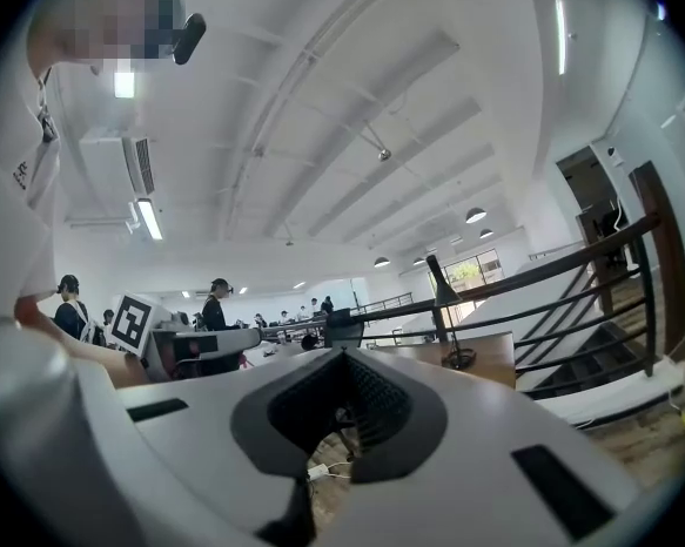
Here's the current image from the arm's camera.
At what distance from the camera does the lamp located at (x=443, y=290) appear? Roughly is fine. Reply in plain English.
The range from the camera to the lamp located at (x=443, y=290) is 80 centimeters.
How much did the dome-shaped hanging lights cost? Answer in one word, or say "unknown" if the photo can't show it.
Unknown
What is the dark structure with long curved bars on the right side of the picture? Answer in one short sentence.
It is a railing beside a staircase.
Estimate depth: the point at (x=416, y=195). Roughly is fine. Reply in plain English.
Looking through the camera, the point at (x=416, y=195) is about 470 centimeters away.
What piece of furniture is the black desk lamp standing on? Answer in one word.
Desk
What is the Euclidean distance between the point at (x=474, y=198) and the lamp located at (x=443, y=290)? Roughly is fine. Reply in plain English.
distance from the point at (x=474, y=198) to the lamp located at (x=443, y=290) is roughly 619 centimeters
